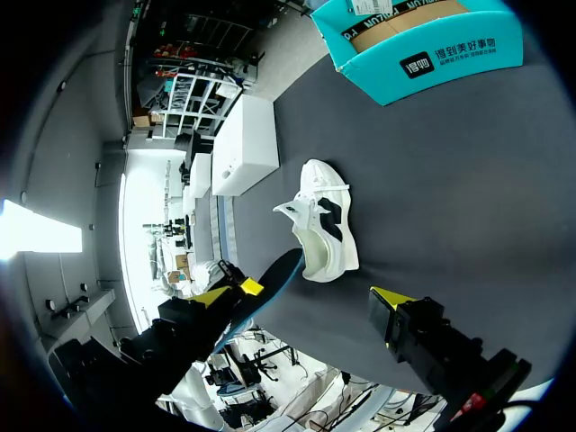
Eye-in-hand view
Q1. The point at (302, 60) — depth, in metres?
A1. 1.627 metres

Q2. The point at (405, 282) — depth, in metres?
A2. 0.319 metres

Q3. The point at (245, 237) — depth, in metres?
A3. 0.879 metres

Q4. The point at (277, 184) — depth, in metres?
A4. 0.644 metres

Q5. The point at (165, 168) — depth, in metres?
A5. 3.687 metres

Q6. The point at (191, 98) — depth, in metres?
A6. 2.963 metres

